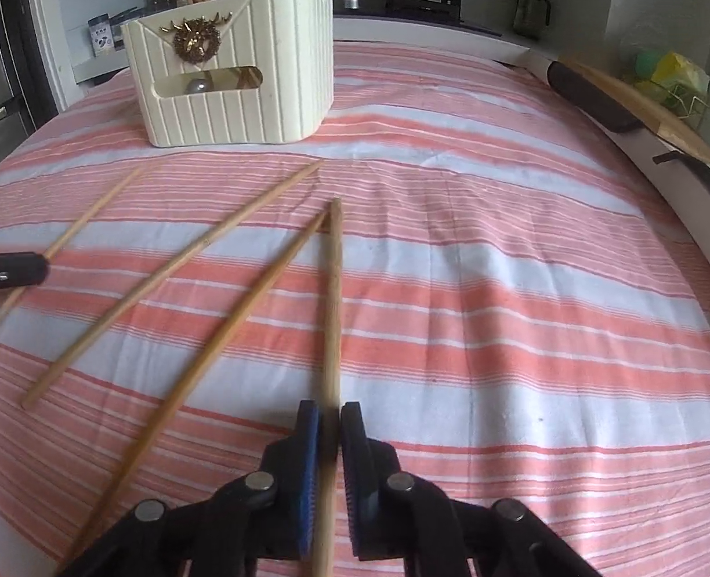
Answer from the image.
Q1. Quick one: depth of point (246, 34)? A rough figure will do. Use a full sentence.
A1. The z-distance from the camera to point (246, 34) is 19 centimeters.

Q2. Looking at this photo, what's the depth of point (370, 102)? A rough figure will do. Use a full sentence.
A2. Judging by eye, point (370, 102) is 32 centimeters from the camera.

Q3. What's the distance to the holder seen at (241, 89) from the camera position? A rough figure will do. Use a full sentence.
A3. Measured from the camera, the holder seen at (241, 89) is 23 centimeters away.

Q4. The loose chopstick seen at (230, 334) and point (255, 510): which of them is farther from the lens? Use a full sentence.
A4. Comparing the loose chopstick seen at (230, 334) with point (255, 510), the object at greater depth is the loose chopstick seen at (230, 334).

